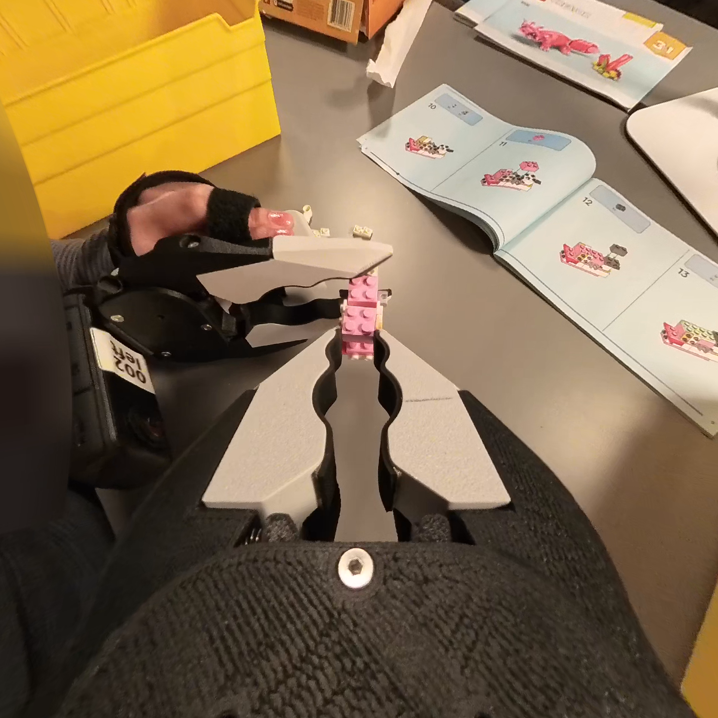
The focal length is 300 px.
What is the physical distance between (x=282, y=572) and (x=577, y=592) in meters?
0.05

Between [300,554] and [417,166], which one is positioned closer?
[300,554]

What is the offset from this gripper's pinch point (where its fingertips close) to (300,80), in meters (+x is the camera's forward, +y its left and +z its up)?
(0.192, 0.067, 0.305)

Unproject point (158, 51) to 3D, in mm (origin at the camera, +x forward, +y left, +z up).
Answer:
(216, 144, 221)

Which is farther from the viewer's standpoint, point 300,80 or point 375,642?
point 300,80

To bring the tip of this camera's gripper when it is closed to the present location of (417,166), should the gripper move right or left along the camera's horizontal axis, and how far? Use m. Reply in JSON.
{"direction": "right", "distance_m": 0.058}

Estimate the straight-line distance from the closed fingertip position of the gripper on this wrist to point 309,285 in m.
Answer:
0.04

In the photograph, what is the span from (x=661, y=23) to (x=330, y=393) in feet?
1.89

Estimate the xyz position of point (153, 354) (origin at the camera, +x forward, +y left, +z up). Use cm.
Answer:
(19.4, 13.2, 0.3)

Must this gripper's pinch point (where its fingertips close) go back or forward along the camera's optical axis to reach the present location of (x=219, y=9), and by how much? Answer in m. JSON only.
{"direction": "forward", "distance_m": 0.140}

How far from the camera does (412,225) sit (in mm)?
275

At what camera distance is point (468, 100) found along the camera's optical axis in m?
0.32

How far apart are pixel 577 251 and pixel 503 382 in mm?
135

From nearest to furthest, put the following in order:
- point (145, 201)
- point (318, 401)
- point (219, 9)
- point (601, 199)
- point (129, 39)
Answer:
point (318, 401) → point (145, 201) → point (601, 199) → point (219, 9) → point (129, 39)

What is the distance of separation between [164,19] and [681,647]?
69.0 cm

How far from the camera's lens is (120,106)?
0.23 metres

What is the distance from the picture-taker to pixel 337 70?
0.35 meters

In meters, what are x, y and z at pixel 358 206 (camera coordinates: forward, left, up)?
(0.285, 0.000, 0.144)

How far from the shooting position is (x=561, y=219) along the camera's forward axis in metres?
0.26

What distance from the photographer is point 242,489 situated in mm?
67

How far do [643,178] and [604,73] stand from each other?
0.460ft

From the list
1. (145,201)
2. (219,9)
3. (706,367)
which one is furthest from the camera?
(219,9)

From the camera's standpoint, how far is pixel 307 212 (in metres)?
0.28

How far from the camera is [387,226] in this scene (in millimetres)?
276

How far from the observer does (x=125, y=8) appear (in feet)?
1.03

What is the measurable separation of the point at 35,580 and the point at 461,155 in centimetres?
47.1

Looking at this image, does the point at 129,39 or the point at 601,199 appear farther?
the point at 129,39
